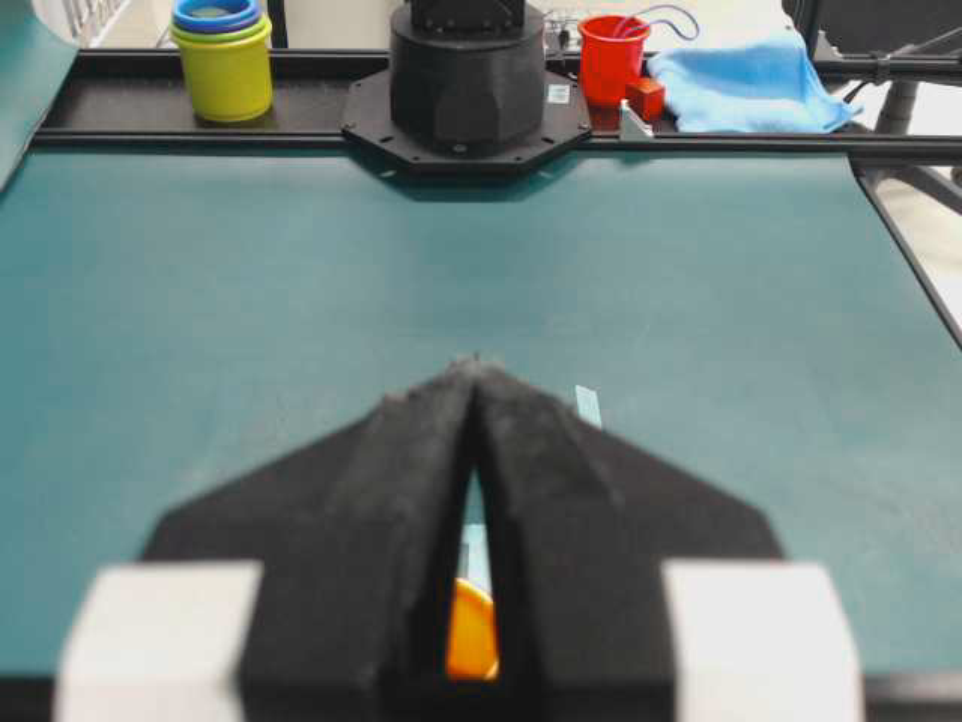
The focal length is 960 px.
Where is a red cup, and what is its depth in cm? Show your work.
Pixel: (611, 59)
Endpoints: (580, 60), (641, 60)
Size in the image = 641 − 580 = 61 px
Real size ≈ 4.7 cm
Distance = focal length × real size / size in the image = 960 × 4.7 / 61 = 74.0 cm
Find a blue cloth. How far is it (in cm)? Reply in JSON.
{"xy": [744, 83], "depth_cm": 79.4}
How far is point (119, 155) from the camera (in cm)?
72.8
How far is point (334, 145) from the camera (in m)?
0.734
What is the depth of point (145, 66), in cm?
84.2
